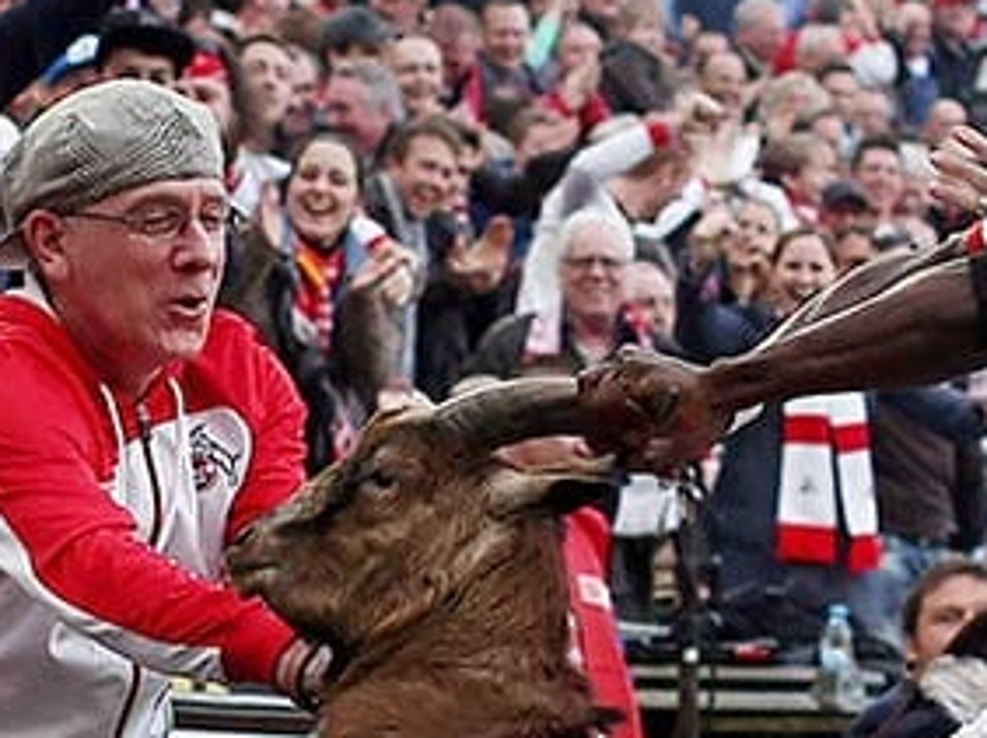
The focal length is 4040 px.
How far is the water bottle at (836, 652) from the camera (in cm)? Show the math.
Endpoints: (841, 603), (840, 712)
Real size ~ 33.2 cm
Apparent size = sqrt((841 - 840)**2 + (712 - 603)**2) = 109 px
Depth = focal length * real size / apparent size = 4040 * 33.2 / 109 = 1230.5 cm
